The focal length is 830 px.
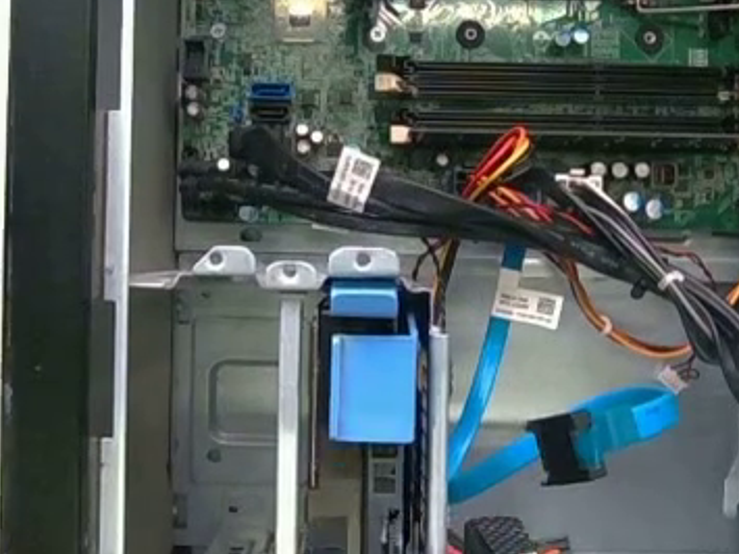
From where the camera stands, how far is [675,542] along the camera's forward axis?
366mm

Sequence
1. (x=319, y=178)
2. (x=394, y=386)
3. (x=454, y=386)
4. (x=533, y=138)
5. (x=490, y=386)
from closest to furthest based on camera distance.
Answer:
(x=394, y=386) < (x=319, y=178) < (x=490, y=386) < (x=533, y=138) < (x=454, y=386)

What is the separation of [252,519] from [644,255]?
0.651 ft

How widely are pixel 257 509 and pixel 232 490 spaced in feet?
0.044

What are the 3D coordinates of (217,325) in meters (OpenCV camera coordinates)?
(-0.066, 0.021, 0.359)

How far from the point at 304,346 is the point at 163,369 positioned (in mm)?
148

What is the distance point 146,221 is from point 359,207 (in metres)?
0.077

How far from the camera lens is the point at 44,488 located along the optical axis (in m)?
0.188

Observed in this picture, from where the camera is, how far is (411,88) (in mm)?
333

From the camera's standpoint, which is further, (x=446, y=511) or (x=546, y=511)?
(x=546, y=511)

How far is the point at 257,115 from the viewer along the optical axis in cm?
33.6

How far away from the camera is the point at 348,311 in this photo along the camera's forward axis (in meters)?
0.201

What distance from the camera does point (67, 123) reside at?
0.185 meters

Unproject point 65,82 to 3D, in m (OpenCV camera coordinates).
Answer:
(-0.069, -0.044, 0.185)

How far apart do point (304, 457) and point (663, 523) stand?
0.725ft

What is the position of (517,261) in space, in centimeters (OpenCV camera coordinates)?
(5.3, -0.6, 29.9)

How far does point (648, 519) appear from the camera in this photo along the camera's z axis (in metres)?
0.366

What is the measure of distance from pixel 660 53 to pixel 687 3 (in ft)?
0.077

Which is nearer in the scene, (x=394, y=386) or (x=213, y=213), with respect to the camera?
(x=394, y=386)

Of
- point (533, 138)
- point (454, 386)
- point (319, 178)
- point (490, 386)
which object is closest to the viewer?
point (319, 178)

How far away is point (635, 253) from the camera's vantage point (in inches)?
11.20

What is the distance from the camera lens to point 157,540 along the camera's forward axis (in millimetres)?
321

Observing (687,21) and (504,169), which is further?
(687,21)
